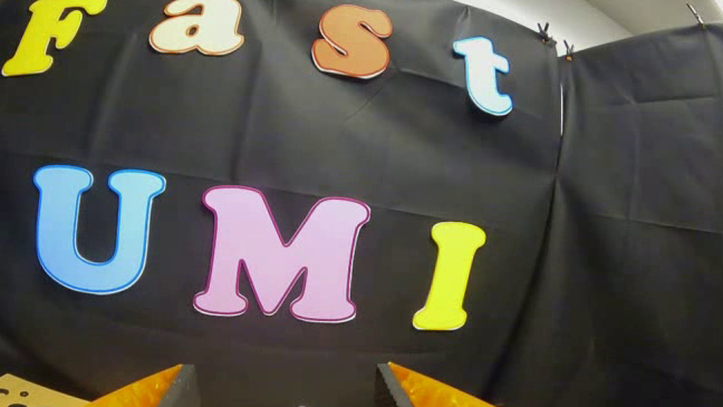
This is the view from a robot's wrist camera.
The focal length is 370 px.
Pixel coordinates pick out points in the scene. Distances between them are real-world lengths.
Question: how far is it point x=424, y=205 to point x=124, y=5
Answer: It's about 0.973 meters.

Question: What is the depth value of point x=424, y=205?
Answer: 0.829 meters, roughly.

Question: Give me the depth of point x=155, y=191.
Answer: Depth: 0.667 meters.

Question: Along the viewing direction, how far away is point x=550, y=370?
Answer: I'd estimate 0.831 meters.

Question: Please verify whether the lens is less than 0.6 meters from point x=475, y=232.
Answer: no

